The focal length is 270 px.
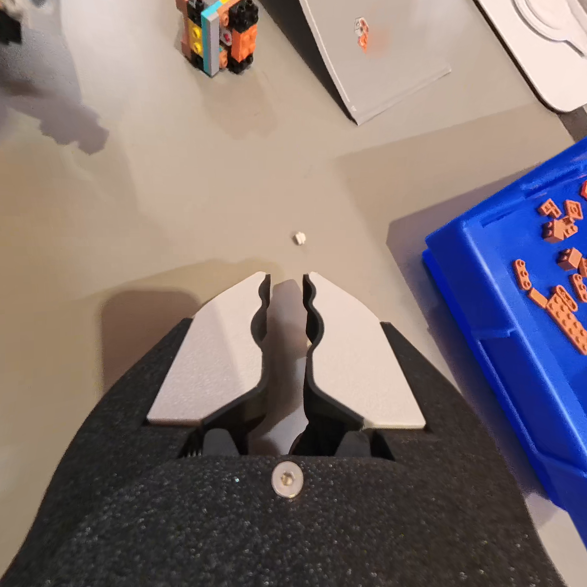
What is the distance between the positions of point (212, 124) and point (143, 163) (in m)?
0.052

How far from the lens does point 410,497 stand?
4.9cm

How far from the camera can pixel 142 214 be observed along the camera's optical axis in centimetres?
15.0

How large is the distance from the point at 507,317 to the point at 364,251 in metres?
0.086

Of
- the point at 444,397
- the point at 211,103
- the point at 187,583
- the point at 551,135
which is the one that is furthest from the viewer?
the point at 551,135

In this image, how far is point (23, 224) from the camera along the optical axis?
133 millimetres

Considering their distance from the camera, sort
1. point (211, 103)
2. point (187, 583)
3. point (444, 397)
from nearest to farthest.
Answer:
point (187, 583), point (444, 397), point (211, 103)

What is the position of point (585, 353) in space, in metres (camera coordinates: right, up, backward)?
(0.223, -0.046, -0.211)

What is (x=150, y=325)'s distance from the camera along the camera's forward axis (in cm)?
14.0

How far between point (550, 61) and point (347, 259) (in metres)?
0.335

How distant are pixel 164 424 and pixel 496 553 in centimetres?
6.6

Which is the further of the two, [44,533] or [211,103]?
[211,103]

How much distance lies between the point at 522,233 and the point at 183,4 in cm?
28.2

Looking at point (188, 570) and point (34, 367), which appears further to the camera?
point (34, 367)

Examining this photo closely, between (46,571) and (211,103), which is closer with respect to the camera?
(46,571)

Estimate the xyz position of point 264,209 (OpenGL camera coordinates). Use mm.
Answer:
(-19, 54, -170)

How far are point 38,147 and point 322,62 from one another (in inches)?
7.86

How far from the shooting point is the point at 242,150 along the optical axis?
6.85 inches

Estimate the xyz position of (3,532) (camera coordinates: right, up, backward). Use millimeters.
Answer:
(-122, -100, -110)

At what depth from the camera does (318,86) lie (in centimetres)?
20.1

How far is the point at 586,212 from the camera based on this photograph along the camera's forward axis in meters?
0.251

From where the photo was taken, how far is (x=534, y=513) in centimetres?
17.9

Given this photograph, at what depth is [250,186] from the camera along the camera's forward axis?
17.1cm
